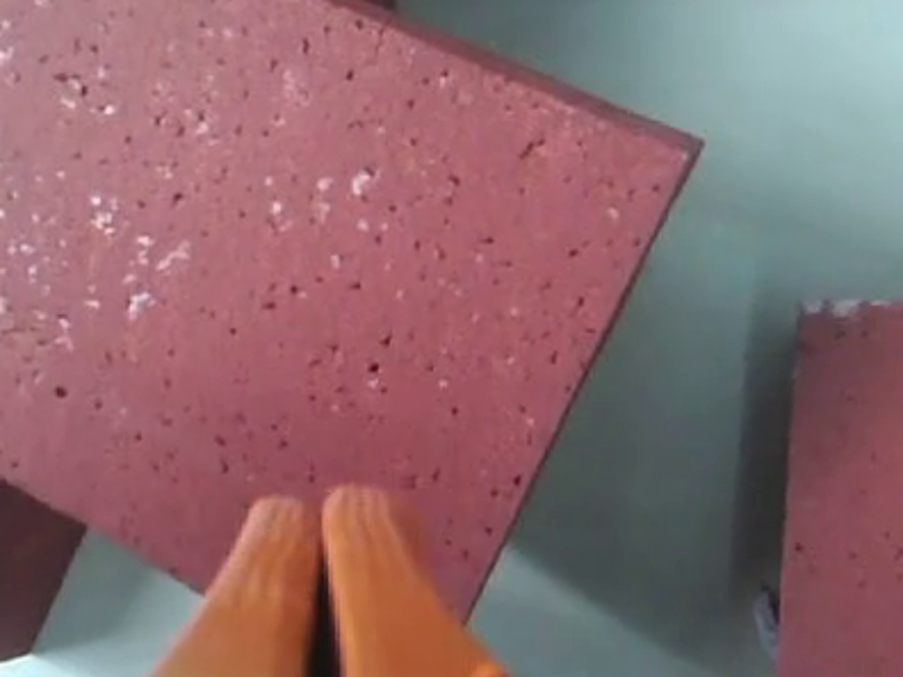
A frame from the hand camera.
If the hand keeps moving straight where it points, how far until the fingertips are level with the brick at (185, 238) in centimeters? 10.2
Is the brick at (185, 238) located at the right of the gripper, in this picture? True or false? false
